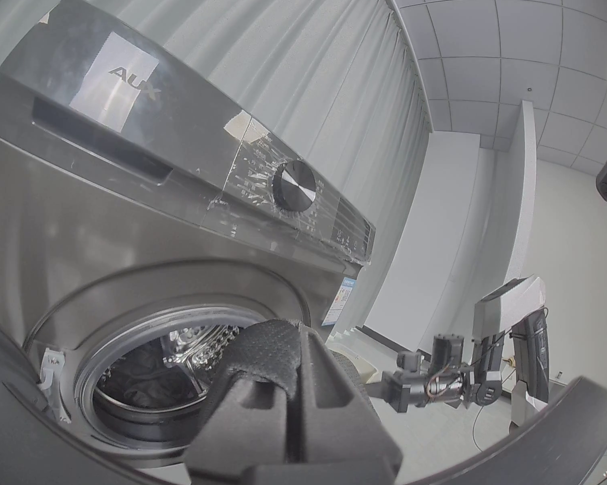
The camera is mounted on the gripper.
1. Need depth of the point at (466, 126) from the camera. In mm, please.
It's 2127 millimetres away.
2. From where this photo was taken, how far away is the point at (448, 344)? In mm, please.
About 275 millimetres.
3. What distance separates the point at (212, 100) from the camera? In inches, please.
5.9 inches.
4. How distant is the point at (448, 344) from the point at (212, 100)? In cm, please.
Best guess: 43.5 centimetres.
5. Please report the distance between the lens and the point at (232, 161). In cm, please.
Roughly 17.6 centimetres from the viewpoint.
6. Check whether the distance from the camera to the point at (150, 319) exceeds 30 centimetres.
No.
